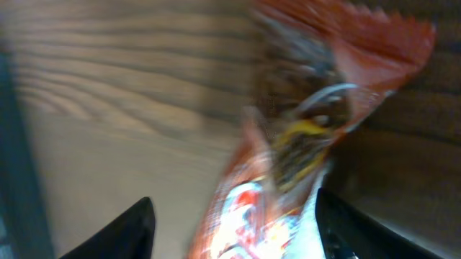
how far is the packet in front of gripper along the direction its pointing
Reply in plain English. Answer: Looks like 0.8 cm.
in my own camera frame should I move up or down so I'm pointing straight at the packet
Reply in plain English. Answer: Go up.
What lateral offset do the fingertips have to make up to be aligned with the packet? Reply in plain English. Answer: It's 3.8 cm to the right.
